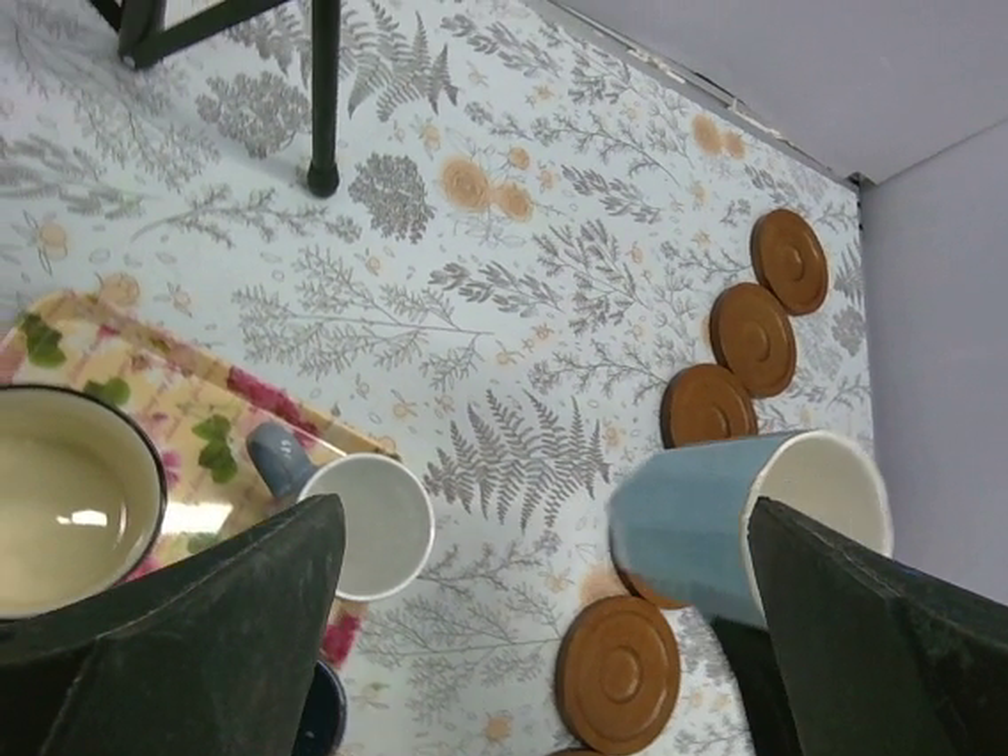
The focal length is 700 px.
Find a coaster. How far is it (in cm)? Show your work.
Location: (616, 664)
Endpoints: (617, 597), (617, 755)
Apparent size = 755 − 597 = 158 px
Actual size ≈ 10.8 cm
Distance from the camera = focal length × actual size / apparent size = 700 × 10.8 / 158 = 47.8 cm
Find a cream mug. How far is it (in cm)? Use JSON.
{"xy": [80, 469], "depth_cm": 32.9}
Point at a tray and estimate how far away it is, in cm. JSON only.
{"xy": [196, 403], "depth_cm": 37.0}
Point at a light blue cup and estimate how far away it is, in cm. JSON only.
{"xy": [680, 510], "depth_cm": 29.5}
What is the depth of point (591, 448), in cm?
52.4
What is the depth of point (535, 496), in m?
0.489
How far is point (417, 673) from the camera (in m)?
0.420
